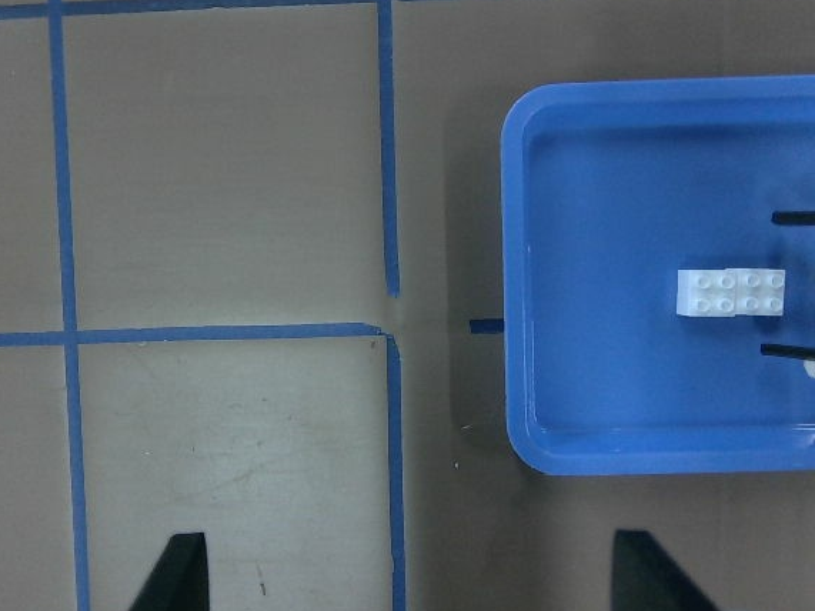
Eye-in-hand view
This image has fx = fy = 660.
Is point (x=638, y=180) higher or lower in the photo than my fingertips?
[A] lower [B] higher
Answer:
[B]
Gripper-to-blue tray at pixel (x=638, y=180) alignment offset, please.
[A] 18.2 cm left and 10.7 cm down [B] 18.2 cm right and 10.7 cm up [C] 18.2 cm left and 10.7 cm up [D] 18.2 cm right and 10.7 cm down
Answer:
[B]
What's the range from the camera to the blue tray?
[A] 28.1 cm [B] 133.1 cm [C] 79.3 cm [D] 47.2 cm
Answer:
[D]
